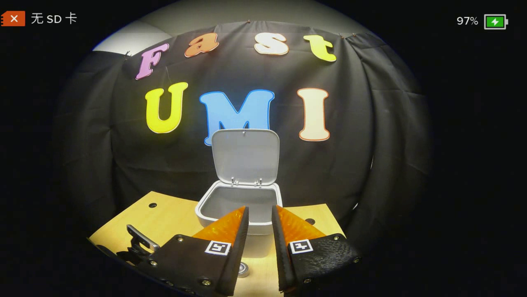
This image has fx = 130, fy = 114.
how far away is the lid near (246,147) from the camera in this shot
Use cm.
36.4 cm
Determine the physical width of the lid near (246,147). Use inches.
7.5 in
